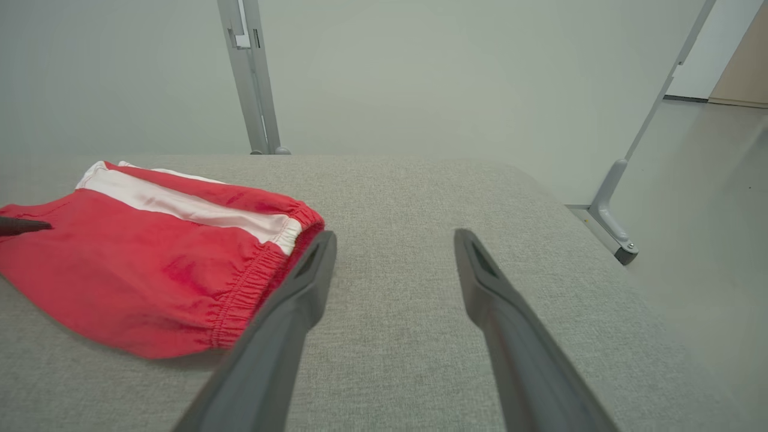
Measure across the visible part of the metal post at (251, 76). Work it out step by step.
Actual span: about 7.1 cm
Edges: (235, 80), (268, 73)
Span in the image = sqrt((268 - 235)^2 + (80 - 73)^2) = 34 px
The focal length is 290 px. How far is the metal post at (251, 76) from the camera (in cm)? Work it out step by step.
Depth = focal length * actual span / span in the image = 290 * 7.1 / 34 = 60.6 cm
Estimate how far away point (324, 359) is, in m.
0.199
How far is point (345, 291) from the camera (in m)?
0.240
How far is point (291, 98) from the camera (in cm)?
64.4
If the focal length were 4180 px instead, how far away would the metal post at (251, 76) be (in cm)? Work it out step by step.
Depth = focal length * actual span / span in the image = 4180 * 7.1 / 34 = 872.9 cm
